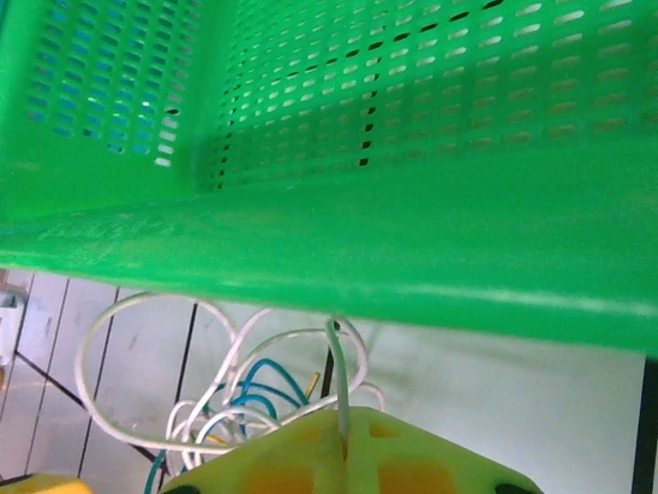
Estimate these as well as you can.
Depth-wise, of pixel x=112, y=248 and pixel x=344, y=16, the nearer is pixel x=112, y=248.
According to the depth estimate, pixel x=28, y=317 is 44cm from the camera.
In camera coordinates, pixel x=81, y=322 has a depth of 35cm.
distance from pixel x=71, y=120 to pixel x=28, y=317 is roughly 29cm
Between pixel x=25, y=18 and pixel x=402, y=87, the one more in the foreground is pixel x=402, y=87.
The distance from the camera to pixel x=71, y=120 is 23cm.
